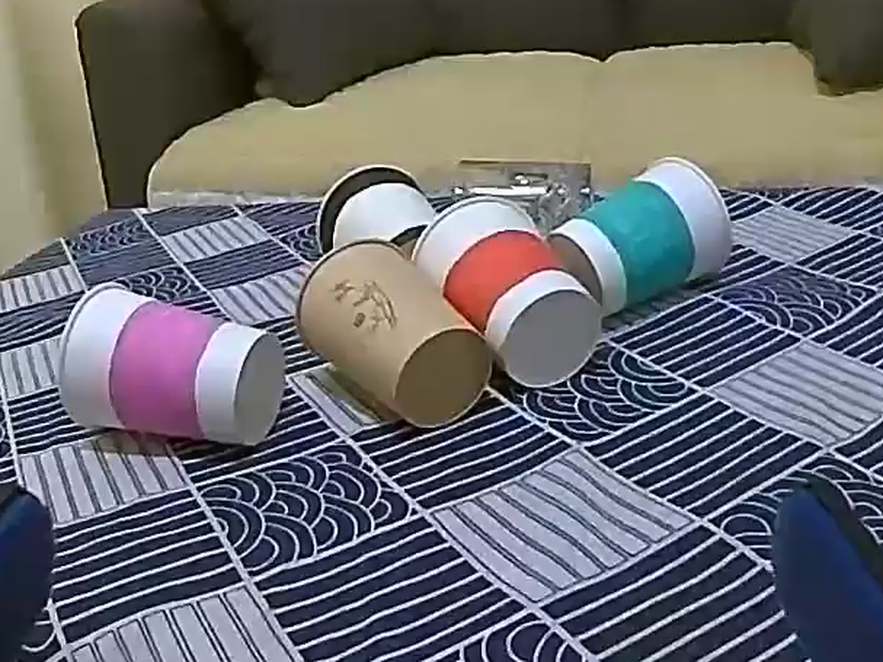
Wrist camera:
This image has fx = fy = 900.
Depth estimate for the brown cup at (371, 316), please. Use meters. Maybe 0.408 meters.
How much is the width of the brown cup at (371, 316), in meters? That'd be about 0.059 meters.
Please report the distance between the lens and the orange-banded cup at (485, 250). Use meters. The camera is 0.442 meters from the orange-banded cup at (485, 250).
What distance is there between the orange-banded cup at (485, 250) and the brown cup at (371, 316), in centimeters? Somewhere around 7.1 centimeters.
